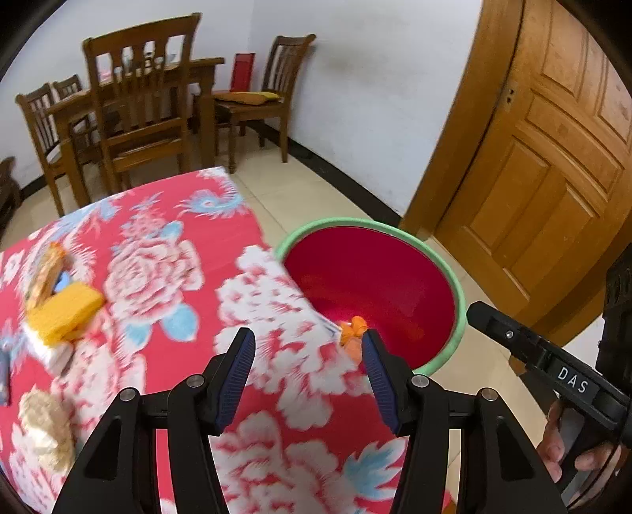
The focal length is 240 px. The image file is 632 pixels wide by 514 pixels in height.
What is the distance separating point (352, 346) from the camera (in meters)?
0.442

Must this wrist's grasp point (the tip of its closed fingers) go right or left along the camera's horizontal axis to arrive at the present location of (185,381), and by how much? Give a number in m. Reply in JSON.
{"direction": "left", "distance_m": 0.044}

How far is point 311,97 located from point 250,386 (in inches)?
64.29

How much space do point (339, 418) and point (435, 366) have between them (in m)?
0.122

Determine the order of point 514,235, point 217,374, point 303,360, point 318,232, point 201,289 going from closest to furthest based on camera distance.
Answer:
point 217,374 → point 303,360 → point 201,289 → point 318,232 → point 514,235

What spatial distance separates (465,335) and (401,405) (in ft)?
3.553

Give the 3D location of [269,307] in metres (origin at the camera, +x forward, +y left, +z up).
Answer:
(0.214, 0.036, -0.033)

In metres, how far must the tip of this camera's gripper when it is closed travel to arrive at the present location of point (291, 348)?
0.069

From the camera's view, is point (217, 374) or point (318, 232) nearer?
point (217, 374)

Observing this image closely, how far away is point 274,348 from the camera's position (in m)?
0.189

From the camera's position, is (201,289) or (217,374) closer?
(217,374)

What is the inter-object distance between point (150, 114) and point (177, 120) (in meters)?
0.127

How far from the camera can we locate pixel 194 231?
26.1cm

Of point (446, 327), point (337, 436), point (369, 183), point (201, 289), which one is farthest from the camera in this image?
point (369, 183)

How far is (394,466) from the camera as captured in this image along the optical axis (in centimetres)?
13.4

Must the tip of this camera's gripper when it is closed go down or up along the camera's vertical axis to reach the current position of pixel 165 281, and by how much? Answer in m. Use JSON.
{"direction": "up", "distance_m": 0.024}

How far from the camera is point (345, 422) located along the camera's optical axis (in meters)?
0.157

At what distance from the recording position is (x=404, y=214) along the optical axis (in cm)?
112.9

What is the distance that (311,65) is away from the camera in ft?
3.734

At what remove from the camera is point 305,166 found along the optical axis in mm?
1594

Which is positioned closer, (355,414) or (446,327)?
(355,414)

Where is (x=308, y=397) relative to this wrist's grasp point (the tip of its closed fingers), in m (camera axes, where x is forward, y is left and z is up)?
(0.036, 0.001, -0.061)

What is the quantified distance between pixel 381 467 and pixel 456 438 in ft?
2.610

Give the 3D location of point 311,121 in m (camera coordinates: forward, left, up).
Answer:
(1.383, -0.003, 0.967)

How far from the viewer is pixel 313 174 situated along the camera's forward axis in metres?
1.531

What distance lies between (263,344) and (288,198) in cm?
121.5

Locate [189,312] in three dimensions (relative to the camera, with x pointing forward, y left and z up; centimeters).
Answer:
(19.4, 10.7, -3.7)
